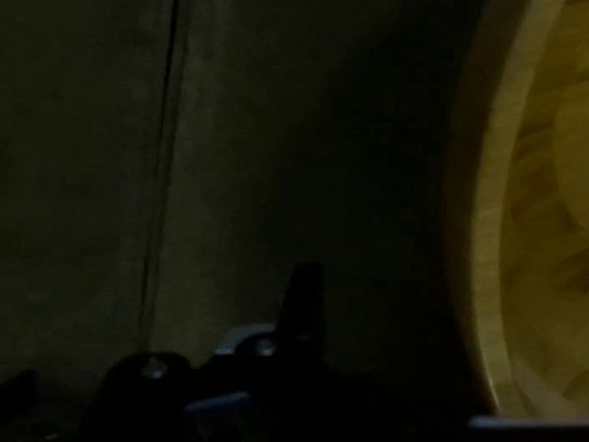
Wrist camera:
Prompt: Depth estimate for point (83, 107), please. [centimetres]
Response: ~24.9 centimetres

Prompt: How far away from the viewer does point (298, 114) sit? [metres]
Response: ~0.261 metres

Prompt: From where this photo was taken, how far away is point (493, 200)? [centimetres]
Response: ~13.3 centimetres

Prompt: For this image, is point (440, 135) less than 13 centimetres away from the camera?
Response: no

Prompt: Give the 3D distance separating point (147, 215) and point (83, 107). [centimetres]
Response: ~5.1 centimetres

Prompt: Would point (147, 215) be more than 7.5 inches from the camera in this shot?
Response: yes

